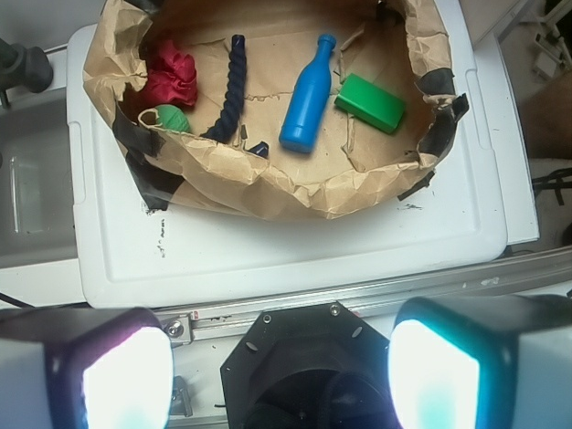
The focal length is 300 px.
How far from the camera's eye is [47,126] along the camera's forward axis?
282 millimetres

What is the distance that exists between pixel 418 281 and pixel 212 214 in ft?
0.661

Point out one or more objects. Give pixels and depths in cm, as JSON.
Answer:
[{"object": "white lid", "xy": [295, 252], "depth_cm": 28.0}, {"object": "bottle", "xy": [306, 97], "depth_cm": 27.0}, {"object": "green block", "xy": [370, 102], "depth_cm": 27.6}]

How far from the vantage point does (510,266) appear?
0.287m

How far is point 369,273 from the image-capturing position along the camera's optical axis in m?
0.280

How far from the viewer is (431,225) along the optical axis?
0.287 meters

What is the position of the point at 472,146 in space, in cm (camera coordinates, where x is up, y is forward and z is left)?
(6.7, 29.4, -18.3)

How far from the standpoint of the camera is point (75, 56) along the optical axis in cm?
28.6

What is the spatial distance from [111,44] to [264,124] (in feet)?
0.471

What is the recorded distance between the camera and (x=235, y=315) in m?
0.271

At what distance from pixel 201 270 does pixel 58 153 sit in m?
0.187

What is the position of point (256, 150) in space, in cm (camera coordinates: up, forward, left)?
(5.9, 27.5, 2.7)

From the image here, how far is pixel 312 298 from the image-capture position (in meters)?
0.276

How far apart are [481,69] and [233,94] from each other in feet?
0.831

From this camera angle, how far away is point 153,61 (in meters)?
0.254
